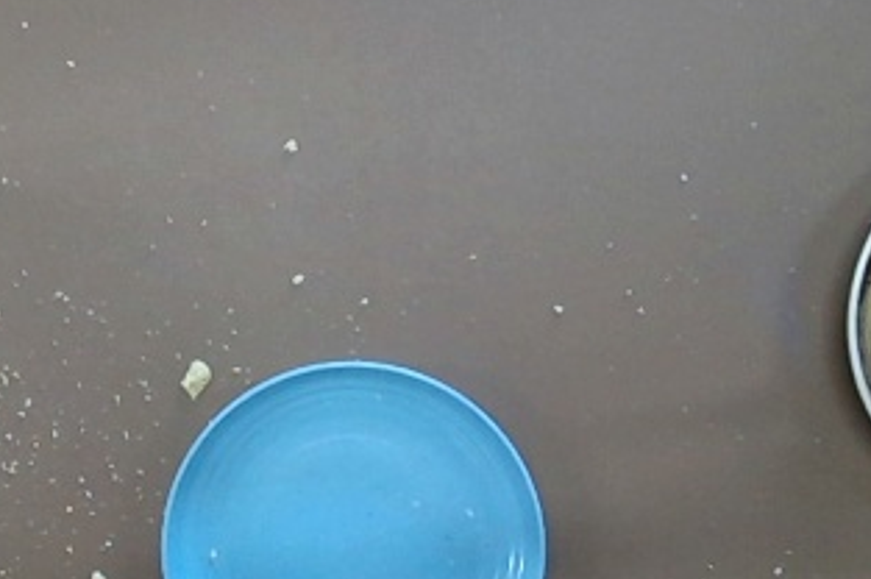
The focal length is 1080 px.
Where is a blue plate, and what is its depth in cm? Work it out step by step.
Position in the image: (352, 519)
Edge pixels: (162, 549), (544, 549)
Apparent size = 544 - 162 = 382 px
True size ~ 19.6 cm
Depth = focal length * true size / apparent size = 1080 * 19.6 / 382 = 55.4 cm
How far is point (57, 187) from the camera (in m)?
0.57
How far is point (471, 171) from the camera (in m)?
0.56
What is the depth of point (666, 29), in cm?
54.5
